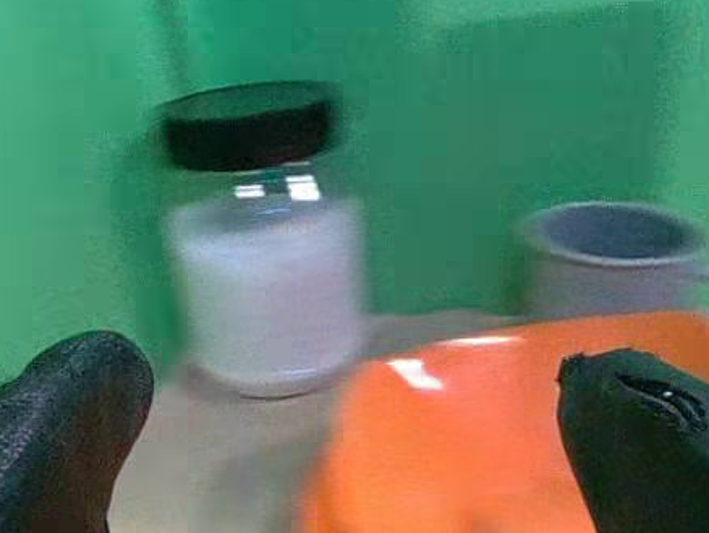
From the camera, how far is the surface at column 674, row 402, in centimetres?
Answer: 8.0 cm
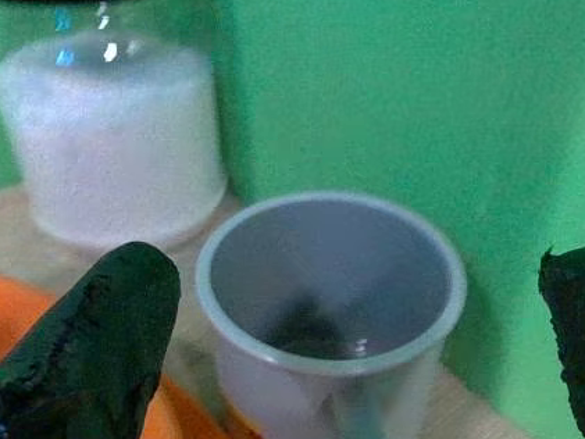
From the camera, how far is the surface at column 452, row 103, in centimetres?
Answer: 18.9 cm
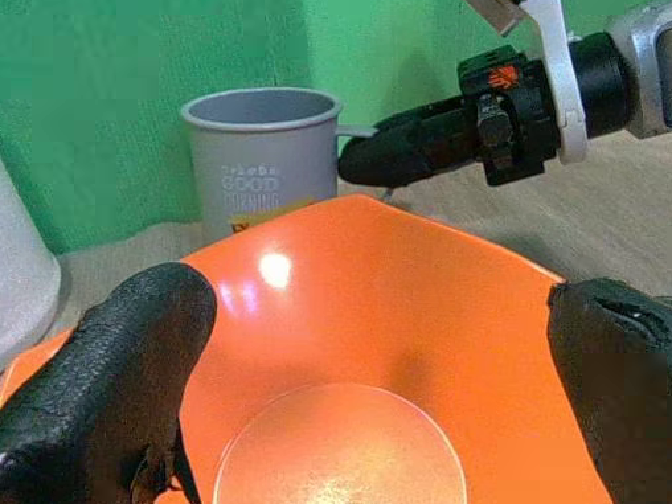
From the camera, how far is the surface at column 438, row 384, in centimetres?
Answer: 21.1 cm
